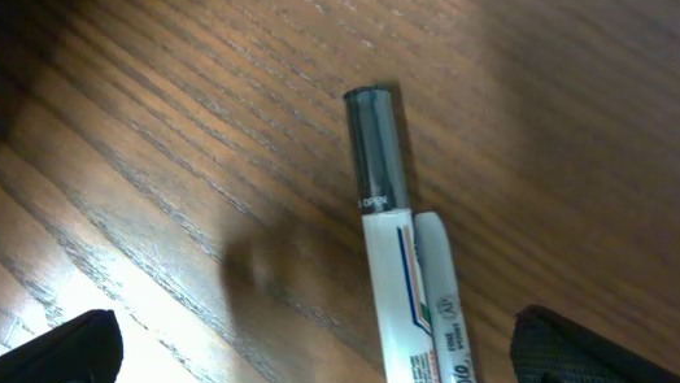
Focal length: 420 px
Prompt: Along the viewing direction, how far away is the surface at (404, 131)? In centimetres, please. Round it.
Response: The range from the camera to the surface at (404, 131) is 14 centimetres.

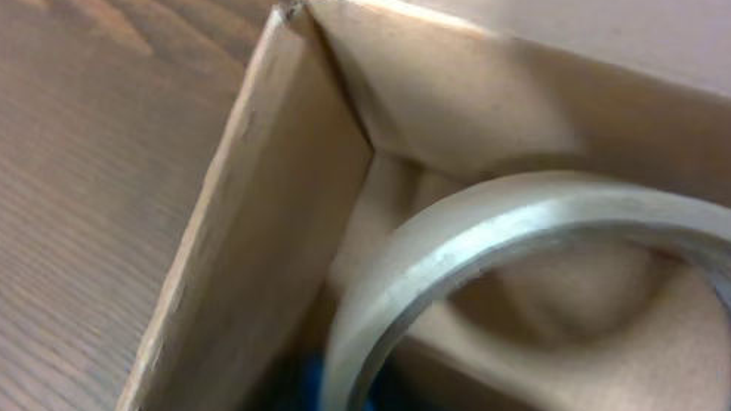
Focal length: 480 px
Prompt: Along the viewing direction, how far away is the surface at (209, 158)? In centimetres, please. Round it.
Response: The range from the camera to the surface at (209, 158) is 19 centimetres.

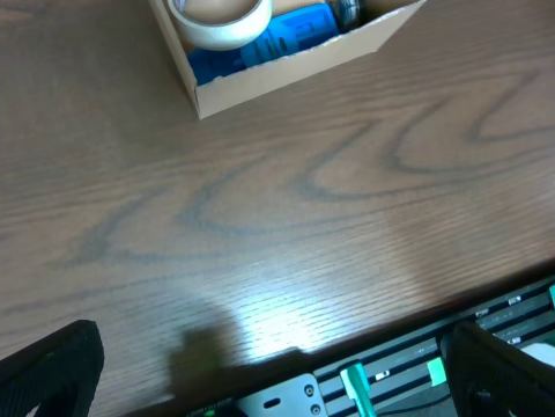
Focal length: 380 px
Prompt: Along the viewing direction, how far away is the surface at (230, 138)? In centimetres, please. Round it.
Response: The range from the camera to the surface at (230, 138) is 36 centimetres.

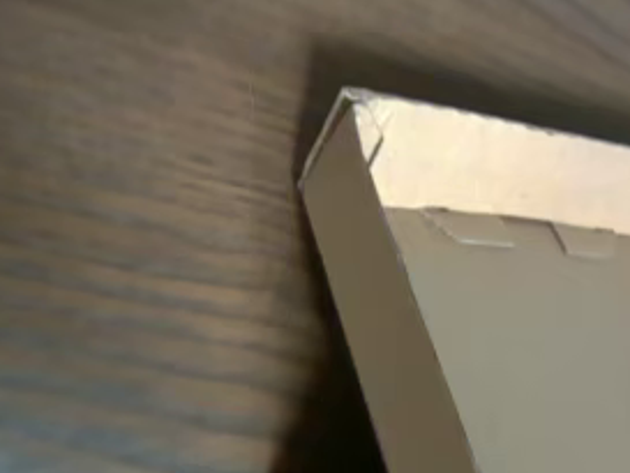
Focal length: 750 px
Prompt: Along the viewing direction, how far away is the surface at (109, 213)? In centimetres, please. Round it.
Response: The range from the camera to the surface at (109, 213) is 23 centimetres.

